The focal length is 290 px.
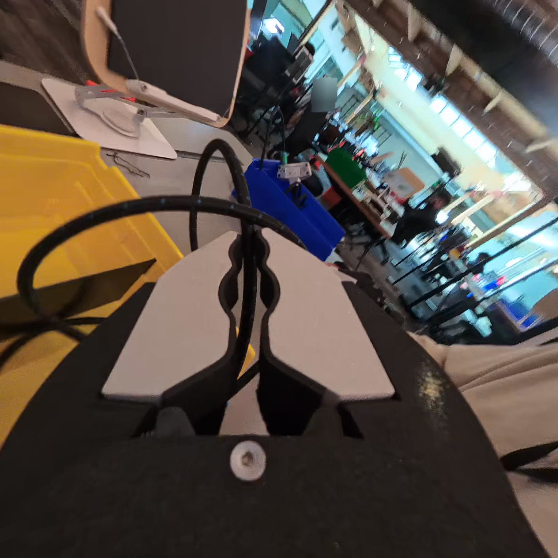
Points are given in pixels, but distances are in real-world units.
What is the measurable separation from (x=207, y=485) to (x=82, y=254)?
0.351m

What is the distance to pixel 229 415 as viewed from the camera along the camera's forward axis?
1.135ft

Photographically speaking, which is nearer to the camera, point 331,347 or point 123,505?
point 123,505

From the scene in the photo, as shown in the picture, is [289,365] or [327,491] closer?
[327,491]

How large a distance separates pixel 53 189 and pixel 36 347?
0.168 meters

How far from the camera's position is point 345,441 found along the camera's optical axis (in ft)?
0.181

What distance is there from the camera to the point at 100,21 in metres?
0.315

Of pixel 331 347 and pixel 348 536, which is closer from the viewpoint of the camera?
pixel 348 536

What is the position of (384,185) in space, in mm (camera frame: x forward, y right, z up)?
(3143, 1099, 1003)

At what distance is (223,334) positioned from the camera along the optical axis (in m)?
0.077

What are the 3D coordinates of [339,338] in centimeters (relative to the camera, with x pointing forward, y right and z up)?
(7.8, 1.5, -1.5)

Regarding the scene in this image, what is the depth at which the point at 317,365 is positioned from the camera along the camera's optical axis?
0.072m

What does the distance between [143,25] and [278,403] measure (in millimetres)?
502

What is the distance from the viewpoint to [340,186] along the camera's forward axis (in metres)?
1.956

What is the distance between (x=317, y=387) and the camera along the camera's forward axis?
0.067 metres

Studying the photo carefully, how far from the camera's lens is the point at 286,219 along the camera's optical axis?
0.680 m
